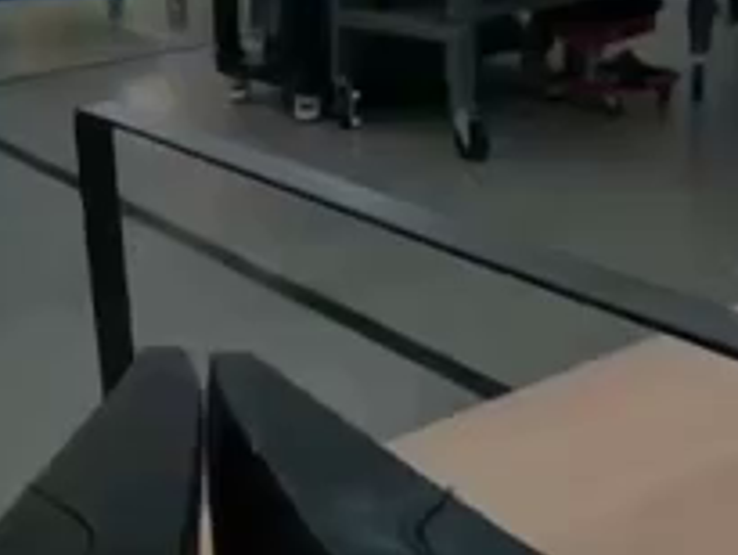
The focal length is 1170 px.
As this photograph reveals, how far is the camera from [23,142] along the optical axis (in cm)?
378.6

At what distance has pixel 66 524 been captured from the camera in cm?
7.0

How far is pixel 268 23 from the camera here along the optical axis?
3.92 m

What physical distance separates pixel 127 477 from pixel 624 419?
1.186ft

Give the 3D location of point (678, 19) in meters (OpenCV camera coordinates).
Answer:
(1.082, -0.934, 4.477)

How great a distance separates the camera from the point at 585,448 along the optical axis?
0.41m

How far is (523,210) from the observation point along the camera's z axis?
10.480ft

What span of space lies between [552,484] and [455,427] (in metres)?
0.04

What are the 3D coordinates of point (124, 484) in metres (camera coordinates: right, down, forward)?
(-0.016, 0.014, 0.076)

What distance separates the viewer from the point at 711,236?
9.948ft

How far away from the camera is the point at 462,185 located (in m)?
3.38

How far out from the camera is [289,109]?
4014 mm

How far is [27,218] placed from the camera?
3.20 meters

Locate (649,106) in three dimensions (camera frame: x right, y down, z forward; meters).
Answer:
(0.883, -0.562, 4.040)

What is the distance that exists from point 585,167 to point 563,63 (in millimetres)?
748

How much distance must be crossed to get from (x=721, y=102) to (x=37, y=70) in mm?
2540

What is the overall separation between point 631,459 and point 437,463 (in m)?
0.06
